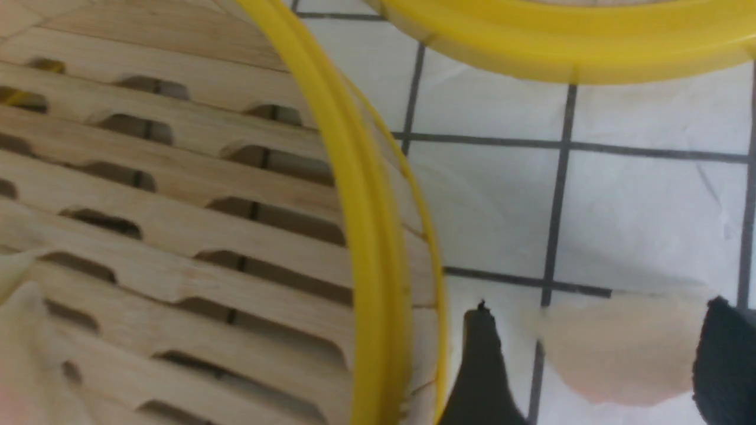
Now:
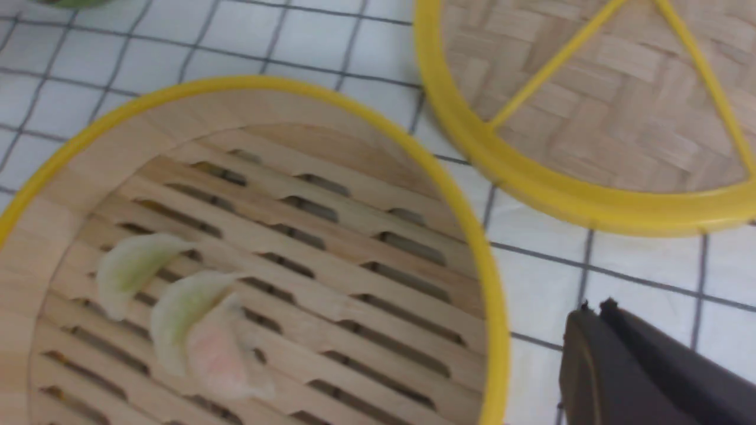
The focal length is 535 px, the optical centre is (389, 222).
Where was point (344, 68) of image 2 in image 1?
out of view
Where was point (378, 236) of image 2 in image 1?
[237, 155]
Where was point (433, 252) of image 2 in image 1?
[321, 166]
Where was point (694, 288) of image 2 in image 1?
[746, 149]
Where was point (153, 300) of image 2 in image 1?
out of view
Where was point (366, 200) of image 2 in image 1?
[213, 103]
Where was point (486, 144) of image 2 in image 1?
out of view
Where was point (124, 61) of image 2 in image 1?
out of view
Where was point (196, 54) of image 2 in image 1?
out of view
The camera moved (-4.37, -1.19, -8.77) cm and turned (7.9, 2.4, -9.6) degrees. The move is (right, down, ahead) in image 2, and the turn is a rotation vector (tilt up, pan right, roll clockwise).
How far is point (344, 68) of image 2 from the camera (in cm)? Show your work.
Match in image 1: out of view, so can't triangulate
Estimated depth ~ 31.2 cm
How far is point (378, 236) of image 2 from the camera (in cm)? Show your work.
Match in image 1: (237, 155)
Lens distortion: small
Corrected for the turn = (237, 155) rotated by (-7.9, -2.4, 9.6) degrees = (222, 202)
Parallax in x = 222 - 378 = -156 px
Pixels from centre = 222 - 389 = -167 px
Depth = (focal length * move right - pixels from centre * move ahead) / parallax = (535 * (-4.37) - (-167) * (-8.77)) / (-156) = (-2337.95 - 1464.59) / (-156) = -3802.54 / (-156) = 24.4 cm
